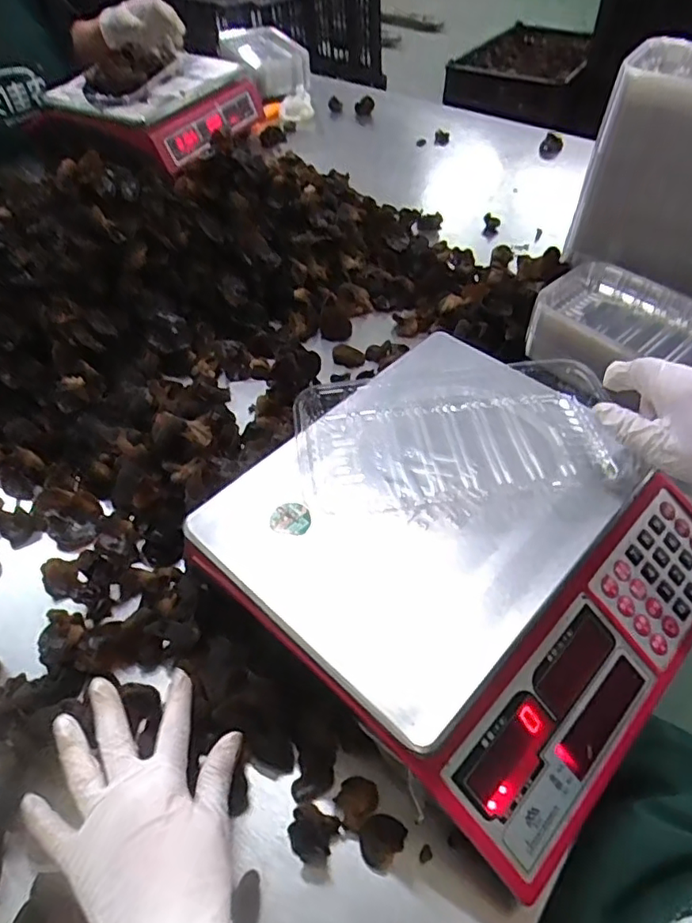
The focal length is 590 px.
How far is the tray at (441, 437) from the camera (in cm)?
44.6
